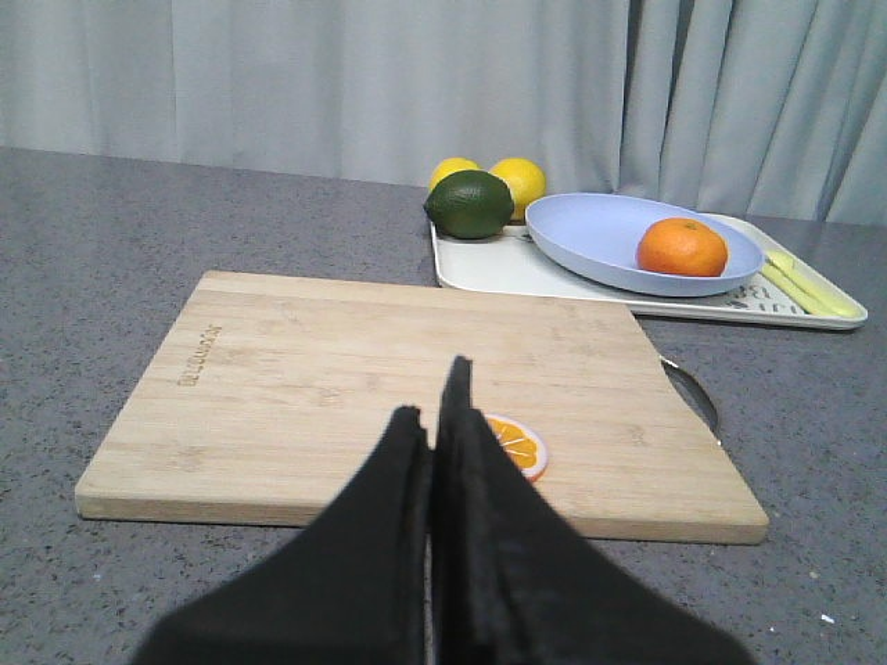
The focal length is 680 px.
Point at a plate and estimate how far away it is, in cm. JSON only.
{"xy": [589, 234], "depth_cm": 73.2}
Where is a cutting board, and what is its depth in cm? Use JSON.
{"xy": [269, 391], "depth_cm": 38.8}
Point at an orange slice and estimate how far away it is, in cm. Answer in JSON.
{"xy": [519, 439], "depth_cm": 36.7}
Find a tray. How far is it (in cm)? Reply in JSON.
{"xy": [503, 263], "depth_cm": 63.8}
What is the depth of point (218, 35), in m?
0.740
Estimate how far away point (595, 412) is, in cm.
40.5
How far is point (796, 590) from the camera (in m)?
0.320
